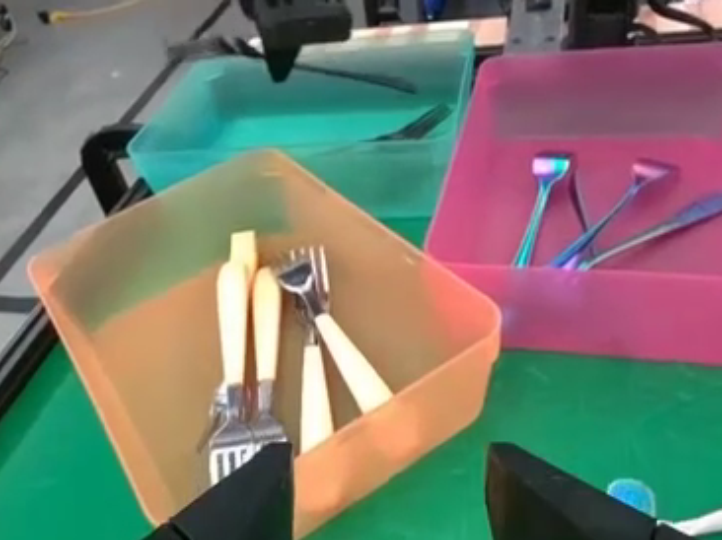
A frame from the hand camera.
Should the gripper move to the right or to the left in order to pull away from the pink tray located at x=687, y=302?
left
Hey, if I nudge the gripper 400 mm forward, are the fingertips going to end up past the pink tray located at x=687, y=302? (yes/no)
yes
